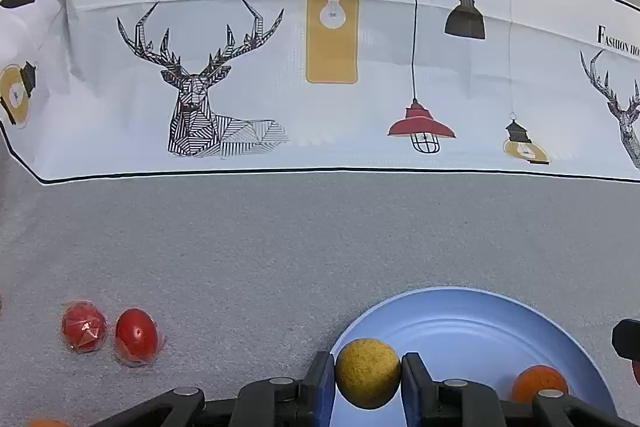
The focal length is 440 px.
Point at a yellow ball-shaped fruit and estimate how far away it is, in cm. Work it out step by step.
Location: (368, 363)
Edge pixels: (368, 338), (368, 409)
Size in the image = 409 - 338 = 71 px
Actual size ≈ 2.5 cm
Distance = focal length × actual size / size in the image = 440 × 2.5 / 71 = 15.5 cm
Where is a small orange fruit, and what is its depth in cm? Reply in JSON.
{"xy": [534, 379], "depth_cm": 25.5}
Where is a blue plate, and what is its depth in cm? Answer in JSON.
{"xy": [472, 335], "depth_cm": 29.9}
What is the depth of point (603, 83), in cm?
56.4
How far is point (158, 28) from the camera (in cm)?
40.1
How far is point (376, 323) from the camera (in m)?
0.277
